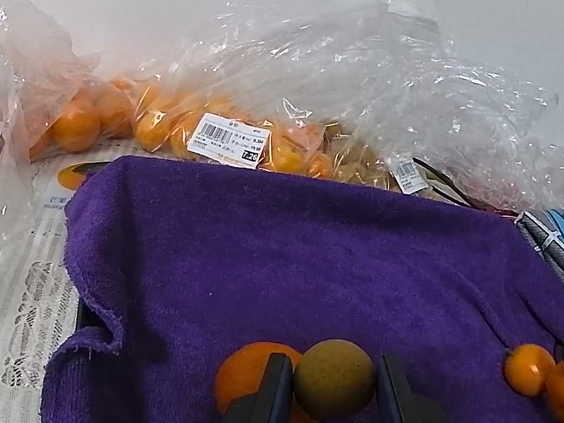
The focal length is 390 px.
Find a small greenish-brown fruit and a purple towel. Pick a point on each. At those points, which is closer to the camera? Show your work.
Small greenish-brown fruit: pixel (334, 376), depth ≈ 11.2 cm
Purple towel: pixel (195, 260), depth ≈ 19.9 cm
Depths: 11.2 < 19.9
Closer: small greenish-brown fruit
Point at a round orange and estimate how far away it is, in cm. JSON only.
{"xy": [529, 365], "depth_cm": 20.2}
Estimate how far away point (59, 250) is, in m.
0.170
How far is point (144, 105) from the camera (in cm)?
26.6
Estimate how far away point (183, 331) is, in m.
0.163
